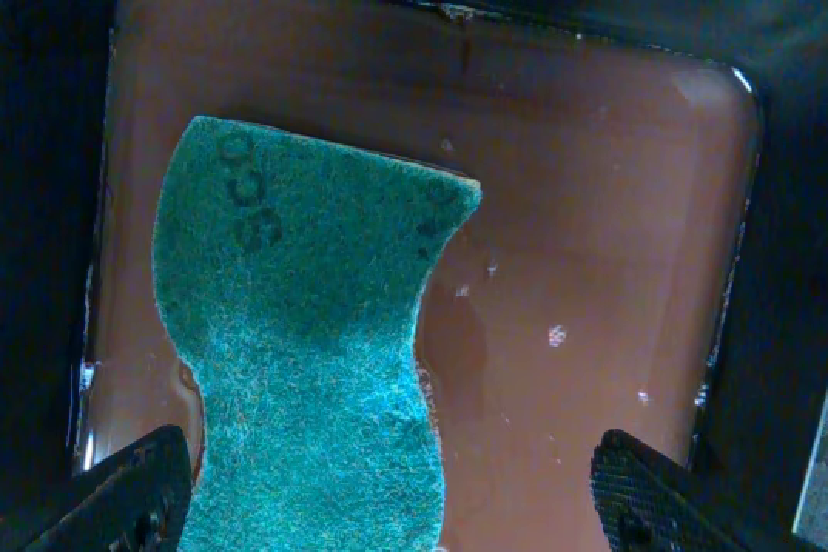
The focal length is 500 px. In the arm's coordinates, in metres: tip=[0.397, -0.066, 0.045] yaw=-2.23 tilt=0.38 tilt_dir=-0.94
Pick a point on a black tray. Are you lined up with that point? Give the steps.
Black tray: pixel (801, 47)
Going straight down, the gripper lands at: (375, 400)
Error right in the image ≈ 0.099 m
Error up in the image ≈ 0.087 m
Image right, in the arm's axes = (cos(yaw), sin(yaw)) = (cos(-2.23), sin(-2.23)) = (-0.612, -0.790)
Image up, in the arm's axes = (-sin(yaw), cos(yaw)) = (0.790, -0.612)
Move = error right × image right + error up × image up = 0.099 × (-0.612, -0.790) + 0.087 × (0.790, -0.612) = (0.008, -0.131) m
Target = tip + move = (0.397, -0.066) + (0.008, -0.131) = (0.405, -0.197) m
Length of the move = √(0.008² + (-0.131)²) = 0.131 m
Lined up (within 0.02 m)? 0.131 ≥ 0.02, so no
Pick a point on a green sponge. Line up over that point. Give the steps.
Green sponge: pixel (307, 224)
Going straight down, the gripper lands at: (375, 400)
Error right in the image ≈ -0.016 m
Error up in the image ≈ 0.044 m
Image right, in the arm's axes = (cos(yaw), sin(yaw)) = (cos(-2.23), sin(-2.23)) = (-0.612, -0.790)
Image up, in the arm's axes = (-sin(yaw), cos(yaw)) = (0.790, -0.612)
Move = error right × image right + error up × image up = -0.016 × (-0.612, -0.790) + 0.044 × (0.790, -0.612) = (0.045, -0.014) m
Target = tip + move = (0.397, -0.066) + (0.045, -0.014) = (0.442, -0.080) m
Length of the move = √(0.045² + (-0.014)²) = 0.047 m
Lined up before the move (within 0.02 m)? 0.047 ≥ 0.02, so no
